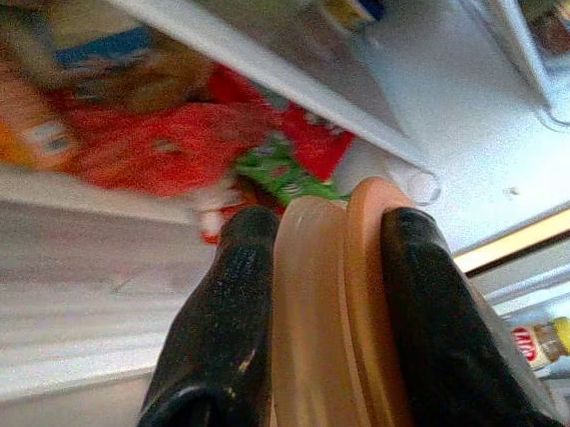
Relative to the camera, the spot at [197, 22] sits at a depth of 25 cm.
In this image, the depth of the spot at [302, 206] is roughly 10 cm.
In the real scene, the spot at [197, 22] and the spot at [406, 375] are separated by 24 cm, point to point.
Of the spot at [386, 280] and the spot at [492, 98], the more remote from the camera is the spot at [492, 98].
The spot at [406, 375] sits 6 cm from the camera.
The z-distance from the camera to the spot at [474, 166] is 46 cm.
Measured in 3D, the distance from the spot at [302, 206] to the spot at [386, 333] is 4 cm.
